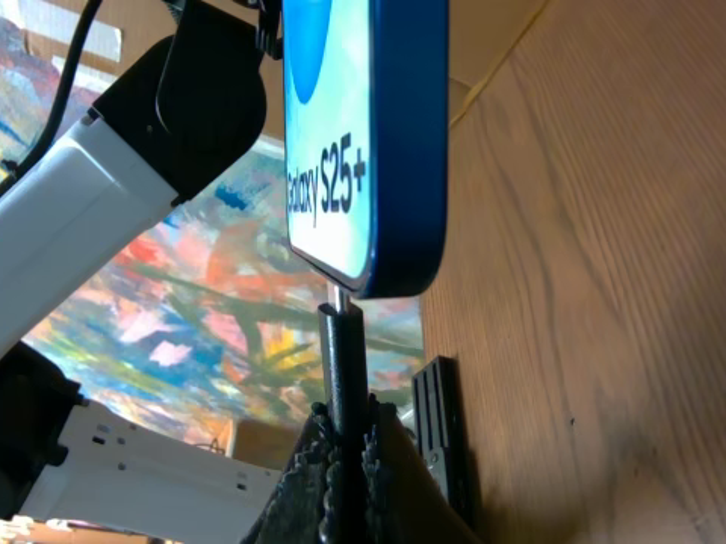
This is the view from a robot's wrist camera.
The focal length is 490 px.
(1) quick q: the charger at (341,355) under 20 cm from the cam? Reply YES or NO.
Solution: YES.
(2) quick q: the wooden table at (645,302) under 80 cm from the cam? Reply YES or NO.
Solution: YES.
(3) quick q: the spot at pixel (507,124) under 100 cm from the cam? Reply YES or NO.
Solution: YES.
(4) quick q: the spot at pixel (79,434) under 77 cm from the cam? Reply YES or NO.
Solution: YES.
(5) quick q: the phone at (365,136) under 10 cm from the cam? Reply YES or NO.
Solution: YES.
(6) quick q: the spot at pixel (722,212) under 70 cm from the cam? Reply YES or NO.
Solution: YES.
